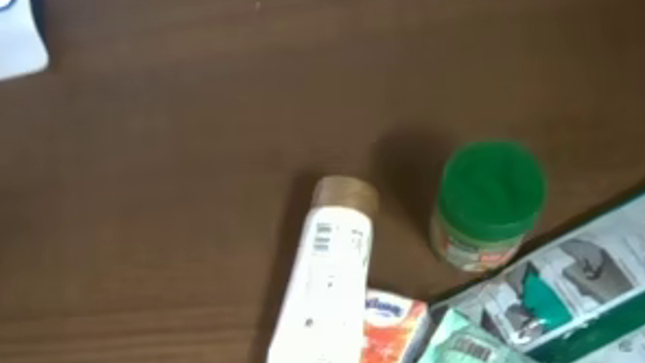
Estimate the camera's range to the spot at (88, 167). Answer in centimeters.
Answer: 59.4
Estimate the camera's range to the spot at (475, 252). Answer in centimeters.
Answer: 50.2
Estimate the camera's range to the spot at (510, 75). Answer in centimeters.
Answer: 62.2
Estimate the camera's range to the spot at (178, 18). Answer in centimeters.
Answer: 66.7
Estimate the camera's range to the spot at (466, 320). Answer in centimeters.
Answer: 49.2
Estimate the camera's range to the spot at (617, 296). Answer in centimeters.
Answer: 51.2
